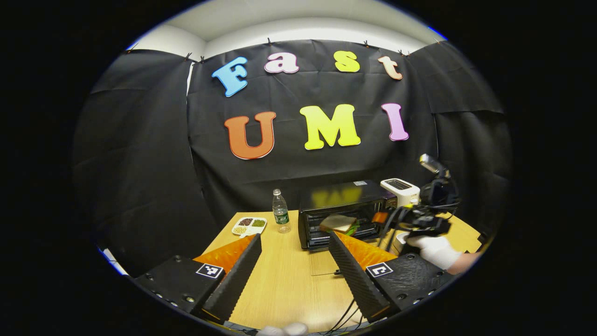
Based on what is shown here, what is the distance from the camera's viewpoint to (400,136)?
74.3 centimetres

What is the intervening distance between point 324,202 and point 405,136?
30.41 inches

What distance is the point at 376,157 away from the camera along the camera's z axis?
770 mm

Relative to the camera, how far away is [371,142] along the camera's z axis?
0.764 metres

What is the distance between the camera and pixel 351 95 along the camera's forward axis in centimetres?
73.7

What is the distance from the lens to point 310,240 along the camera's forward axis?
17.49 inches

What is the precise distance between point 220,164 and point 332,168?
24.58 inches

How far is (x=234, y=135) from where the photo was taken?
760 millimetres

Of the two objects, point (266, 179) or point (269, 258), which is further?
point (266, 179)

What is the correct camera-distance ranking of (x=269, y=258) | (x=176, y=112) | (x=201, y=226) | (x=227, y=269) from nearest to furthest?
(x=227, y=269) → (x=269, y=258) → (x=176, y=112) → (x=201, y=226)

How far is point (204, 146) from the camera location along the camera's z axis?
729 mm

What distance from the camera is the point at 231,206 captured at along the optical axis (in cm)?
83.7

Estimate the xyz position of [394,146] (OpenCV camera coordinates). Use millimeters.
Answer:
(598, -171, 756)

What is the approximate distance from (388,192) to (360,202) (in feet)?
0.389

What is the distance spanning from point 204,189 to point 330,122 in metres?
0.855

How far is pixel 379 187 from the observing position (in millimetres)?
465

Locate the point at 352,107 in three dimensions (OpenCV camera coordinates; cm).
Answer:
(32.6, -42.1, 74.2)

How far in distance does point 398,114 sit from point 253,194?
1064 millimetres

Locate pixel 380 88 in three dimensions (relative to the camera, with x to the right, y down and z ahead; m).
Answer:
(0.545, -0.608, 0.710)

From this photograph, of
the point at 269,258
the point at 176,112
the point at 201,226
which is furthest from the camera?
the point at 201,226

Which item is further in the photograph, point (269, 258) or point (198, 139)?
point (198, 139)

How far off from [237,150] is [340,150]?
1.862 feet

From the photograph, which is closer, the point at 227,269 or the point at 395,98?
the point at 227,269
